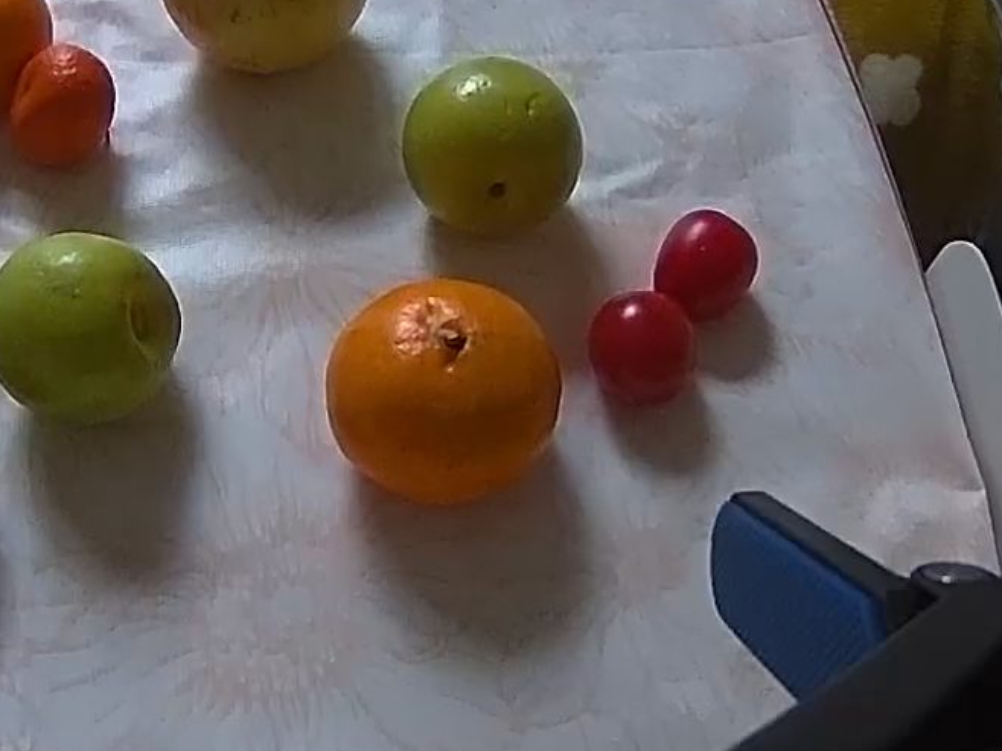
Which way the blemished apple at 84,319 moves to reach the large orange at 440,380, left or right in the image: right.
The large orange at 440,380 lies, in relation to the pale cloth at 212,620, on the right side of it in the image.
Sliding the large orange at 440,380 over to the pale cloth at 212,620 would move it in the image in this vertical direction: down.
Sliding the blemished apple over to the pale cloth at 212,620 would move it in the image in this vertical direction: down.
